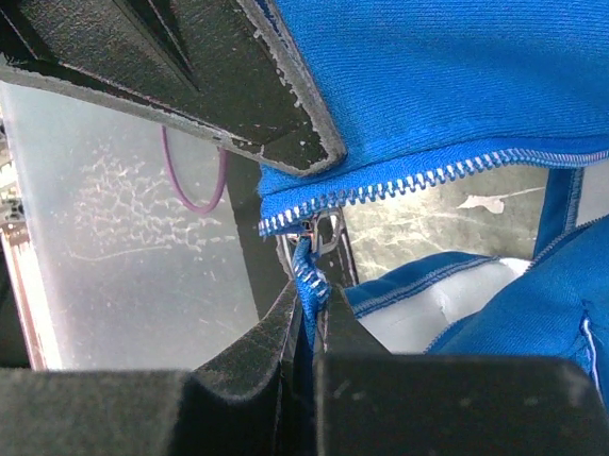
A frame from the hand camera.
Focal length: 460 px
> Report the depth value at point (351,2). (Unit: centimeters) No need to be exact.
roughly 10 centimeters
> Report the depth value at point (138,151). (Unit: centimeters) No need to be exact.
roughly 55 centimeters
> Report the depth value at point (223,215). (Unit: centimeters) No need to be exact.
roughly 49 centimeters
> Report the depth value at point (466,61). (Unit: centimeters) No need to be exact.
roughly 11 centimeters
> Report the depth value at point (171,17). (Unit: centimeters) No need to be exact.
roughly 10 centimeters
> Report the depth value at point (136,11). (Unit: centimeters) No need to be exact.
roughly 10 centimeters
